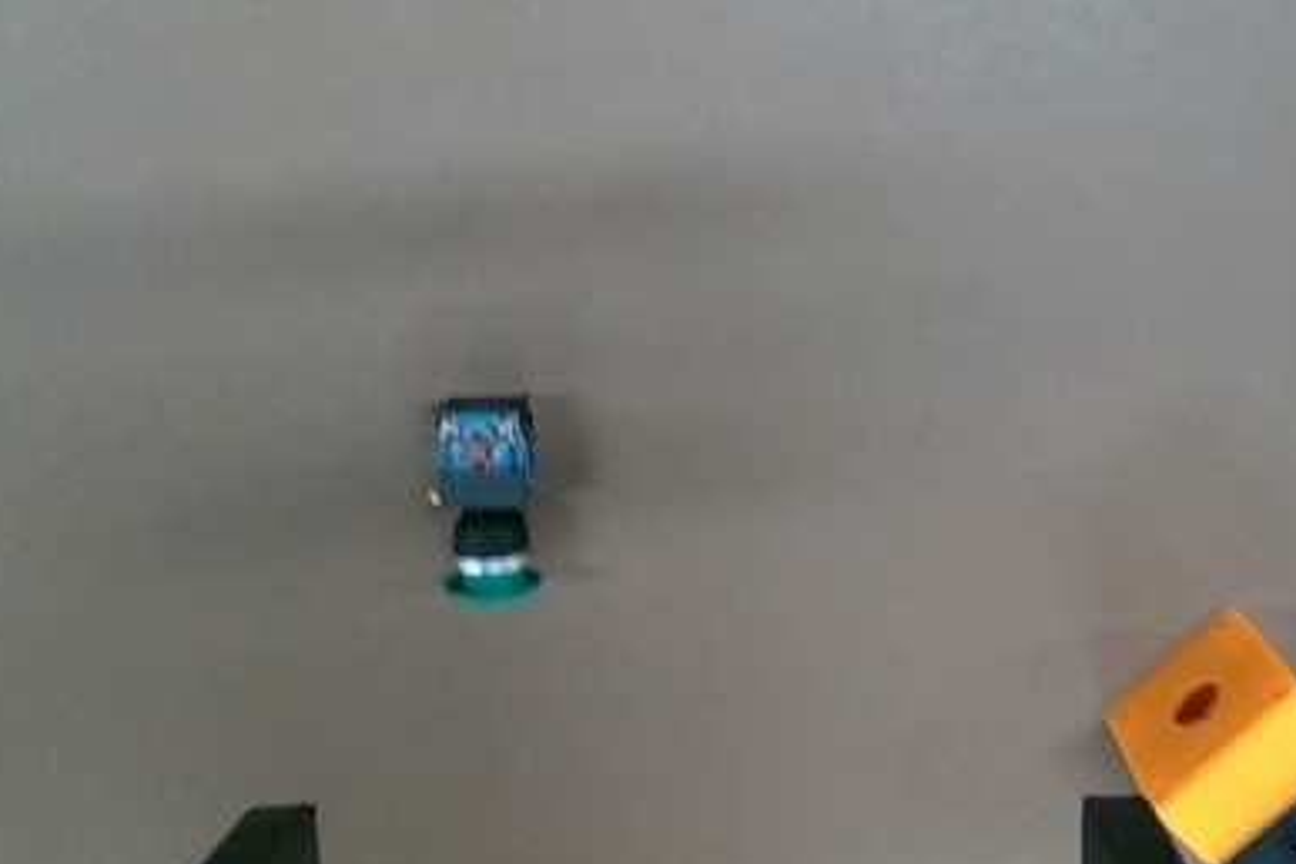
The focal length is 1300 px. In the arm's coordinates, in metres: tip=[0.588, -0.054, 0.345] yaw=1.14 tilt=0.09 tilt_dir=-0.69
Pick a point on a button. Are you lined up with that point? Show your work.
Button: at (487, 493)
Spot straight below the gripper: (771, 324)
Gap right in the image ≈ -0.109 m
Gap up in the image ≈ -0.060 m
Image right, in the arm's axes = (cos(yaw), sin(yaw)) = (cos(1.14), sin(1.14)) = (0.418, 0.909)
Image up, in the arm's axes = (-sin(yaw), cos(yaw)) = (-0.909, 0.418)
Move = gap right × image right + gap up × image up = -0.109 × (0.418, 0.909) + (-0.060) × (-0.909, 0.418) = (0.009, -0.124) m
Target = tip + move = (0.588, -0.054) + (0.009, -0.124) = (0.597, -0.178) m
Length of the move = √(0.009² + (-0.124)²) = 0.124 m
Lined up (within 0.02 m)? 0.124 ≥ 0.02, so no
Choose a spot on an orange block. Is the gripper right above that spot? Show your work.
Orange block: at (1240, 755)
Spot straight below the gripper: (771, 324)
Gap right in the image ≈ 0.170 m
Gap up in the image ≈ -0.147 m
Image right, in the arm's axes = (cos(yaw), sin(yaw)) = (cos(1.14), sin(1.14)) = (0.418, 0.909)
Image up, in the arm's axes = (-sin(yaw), cos(yaw)) = (-0.909, 0.418)
Move = gap right × image right + gap up × image up = 0.170 × (0.418, 0.909) + (-0.147) × (-0.909, 0.418) = (0.205, 0.093) m
Target = tip + move = (0.588, -0.054) + (0.205, 0.093) = (0.793, 0.039) m
Length of the move = √(0.205² + 0.093²) = 0.225 m
Lined up (within 0.02 m)? 0.225 ≥ 0.02, so no
